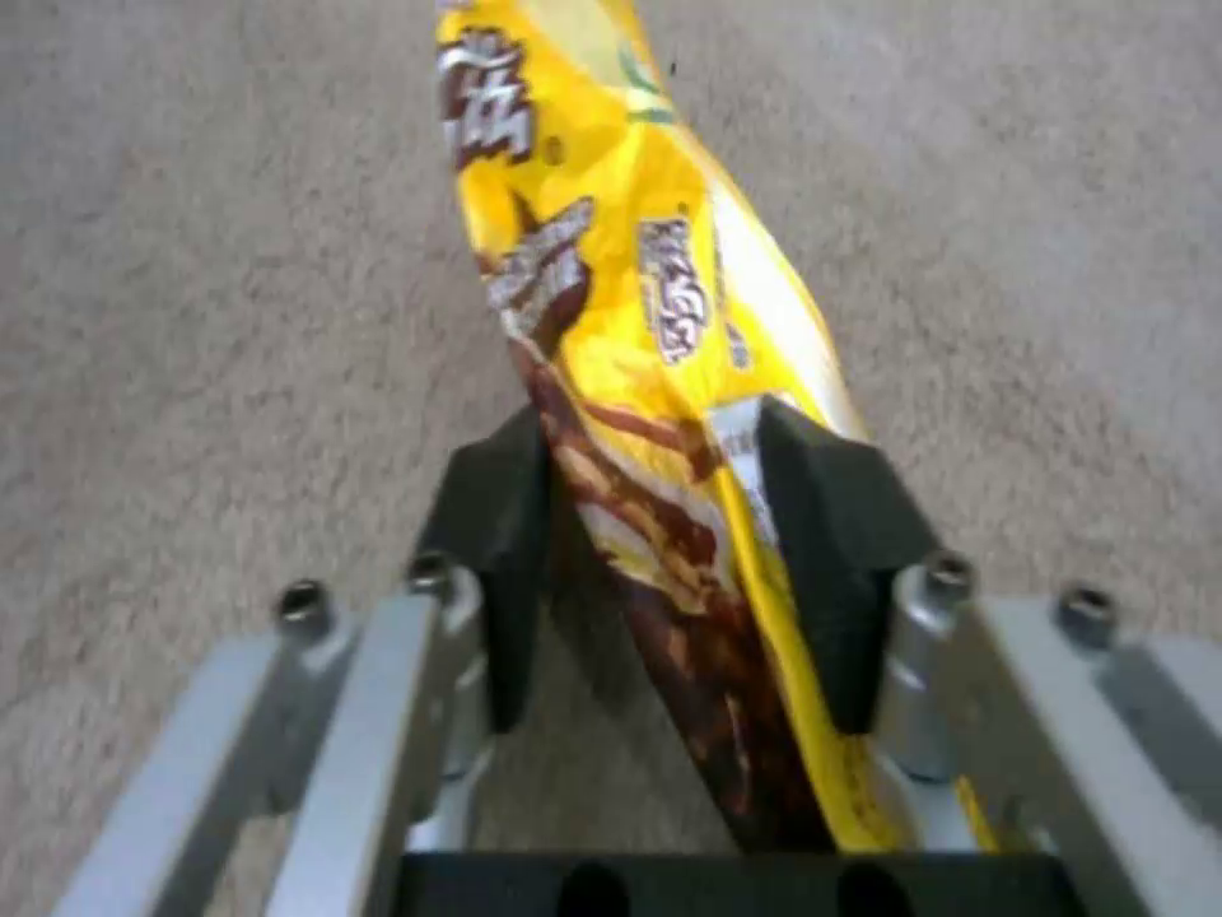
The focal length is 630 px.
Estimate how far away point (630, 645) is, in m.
0.128
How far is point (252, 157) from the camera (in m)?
0.168
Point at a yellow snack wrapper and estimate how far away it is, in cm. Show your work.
Pixel: (651, 307)
Edge pixels: (559, 468), (834, 354)
Apparent span = sqrt((834 - 559)^2 + (468 - 354)^2) = 298 px
Actual span ≈ 5.7 cm
Distance from the camera = focal length * actual span / apparent span = 630 * 5.7 / 298 = 12.1 cm
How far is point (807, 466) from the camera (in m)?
0.099
